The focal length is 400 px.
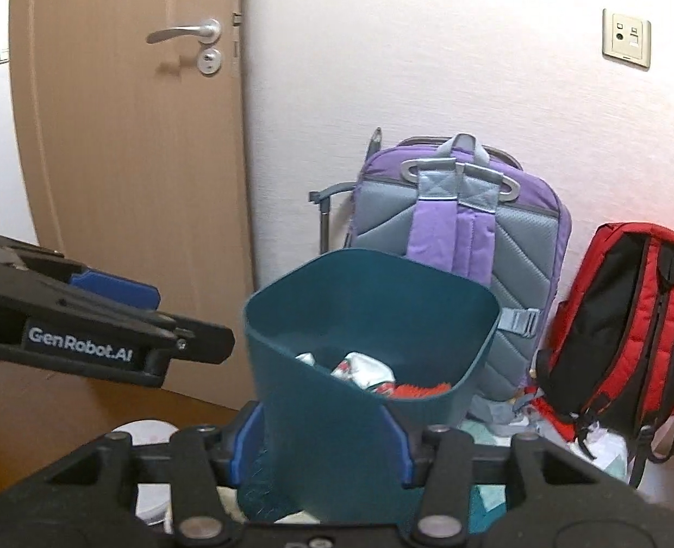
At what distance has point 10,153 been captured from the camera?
1.639 metres

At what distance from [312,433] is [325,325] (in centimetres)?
18.5

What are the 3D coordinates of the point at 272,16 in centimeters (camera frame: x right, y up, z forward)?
(-12.4, 52.8, 69.6)

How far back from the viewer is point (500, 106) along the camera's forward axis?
0.590 m

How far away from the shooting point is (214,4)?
0.632 m

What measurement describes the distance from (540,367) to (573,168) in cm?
32.7

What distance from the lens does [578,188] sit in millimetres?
573

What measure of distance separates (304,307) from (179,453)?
1.317ft

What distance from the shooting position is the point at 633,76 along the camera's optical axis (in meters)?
0.449

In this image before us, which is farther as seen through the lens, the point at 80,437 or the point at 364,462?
the point at 80,437

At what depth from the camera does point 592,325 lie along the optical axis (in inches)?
21.51

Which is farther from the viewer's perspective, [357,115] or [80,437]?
[80,437]

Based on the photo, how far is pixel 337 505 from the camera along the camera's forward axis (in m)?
0.406

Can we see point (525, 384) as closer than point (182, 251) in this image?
Yes

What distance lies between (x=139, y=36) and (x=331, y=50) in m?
0.417

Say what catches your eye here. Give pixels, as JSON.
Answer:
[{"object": "net", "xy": [420, 391]}]

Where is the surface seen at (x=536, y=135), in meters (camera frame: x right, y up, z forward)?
(0.324, 0.233, 0.577)

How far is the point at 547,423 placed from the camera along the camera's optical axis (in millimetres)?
577
